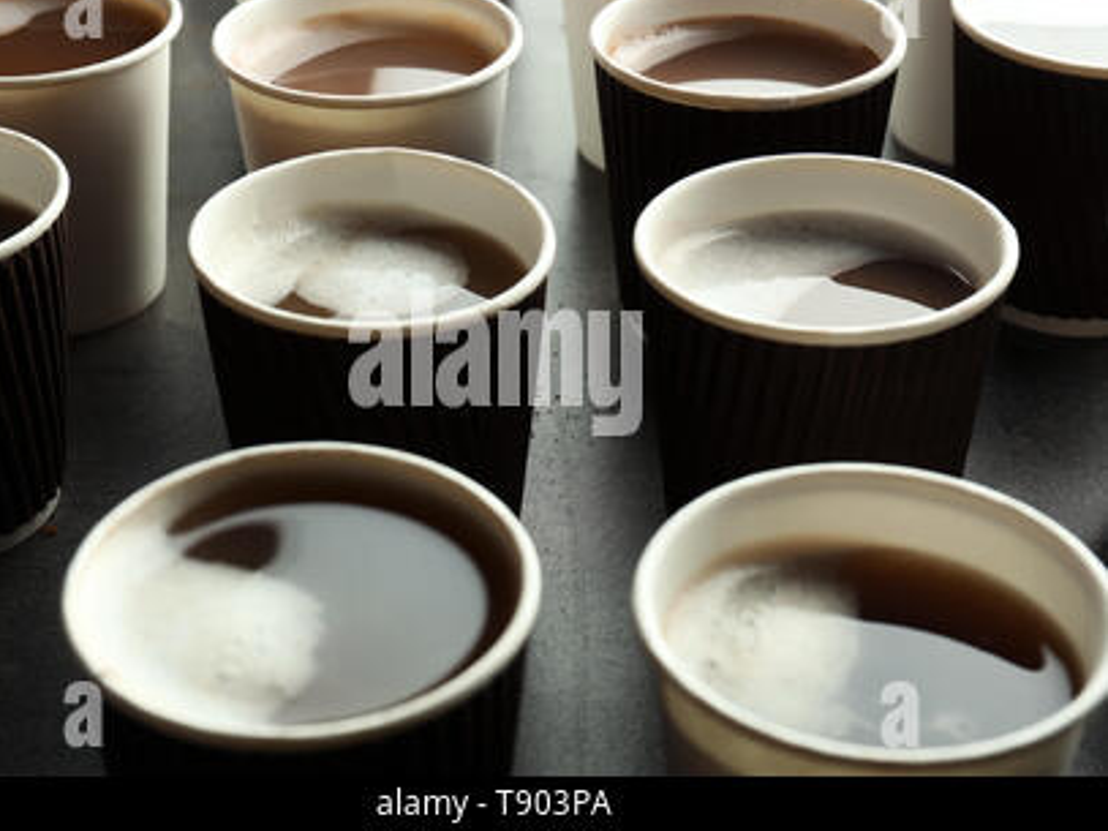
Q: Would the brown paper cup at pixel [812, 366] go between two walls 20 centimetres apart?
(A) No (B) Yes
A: (B)
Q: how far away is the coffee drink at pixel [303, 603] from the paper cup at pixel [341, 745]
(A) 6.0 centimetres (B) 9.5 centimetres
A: (A)
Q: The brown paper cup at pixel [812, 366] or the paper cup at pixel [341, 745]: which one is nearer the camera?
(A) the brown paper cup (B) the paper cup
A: (B)
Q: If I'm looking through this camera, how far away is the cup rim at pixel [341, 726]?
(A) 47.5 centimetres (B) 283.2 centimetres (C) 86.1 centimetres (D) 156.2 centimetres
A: (A)
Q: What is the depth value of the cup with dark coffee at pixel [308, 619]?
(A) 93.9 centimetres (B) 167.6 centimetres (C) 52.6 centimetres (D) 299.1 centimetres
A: (C)
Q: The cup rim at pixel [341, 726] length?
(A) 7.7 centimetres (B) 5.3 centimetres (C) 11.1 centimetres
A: (A)
